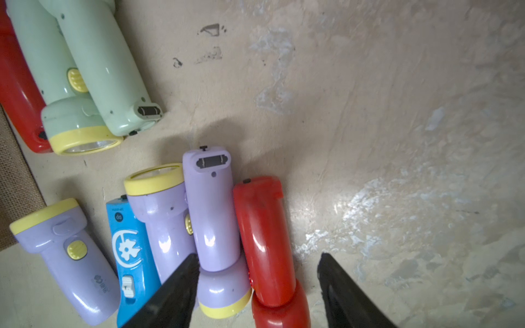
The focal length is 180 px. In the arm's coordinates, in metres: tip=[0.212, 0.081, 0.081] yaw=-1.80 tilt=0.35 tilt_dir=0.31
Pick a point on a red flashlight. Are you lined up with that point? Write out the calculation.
Red flashlight: at (264, 236)
Going straight down, the gripper lands at: (270, 232)
Gap right in the picture ≈ -0.003 m
Gap up in the picture ≈ -0.003 m
Picture right, in the arm's axes = (cos(yaw), sin(yaw)) = (cos(-1.80), sin(-1.80)) = (-0.227, -0.974)
Picture up, in the arm's axes = (-sin(yaw), cos(yaw)) = (0.974, -0.227)
Move = gap right * picture right + gap up * picture up = -0.003 * (-0.227, -0.974) + (-0.003) * (0.974, -0.227) = (-0.002, 0.004) m
Goal = tip + move = (0.212, 0.081) + (-0.002, 0.004) = (0.210, 0.085) m
Length of the move = sqrt((-0.002)^2 + 0.004^2) = 0.004 m
Lined up (within 0.02 m)? 0.004 < 0.02, so yes
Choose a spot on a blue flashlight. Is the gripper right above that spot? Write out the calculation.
Blue flashlight: at (127, 249)
Going straight down, the gripper lands at: (270, 232)
Gap right in the picture ≈ -0.125 m
Gap up in the picture ≈ -0.032 m
Picture right, in the arm's axes = (cos(yaw), sin(yaw)) = (cos(-1.80), sin(-1.80)) = (-0.227, -0.974)
Picture up, in the arm's axes = (-sin(yaw), cos(yaw)) = (0.974, -0.227)
Move = gap right * picture right + gap up * picture up = -0.125 * (-0.227, -0.974) + (-0.032) * (0.974, -0.227) = (-0.003, 0.129) m
Goal = tip + move = (0.212, 0.081) + (-0.003, 0.129) = (0.209, 0.210) m
Length of the move = sqrt((-0.003)^2 + 0.129^2) = 0.129 m
Lined up (within 0.02 m)? 0.129 >= 0.02, so no
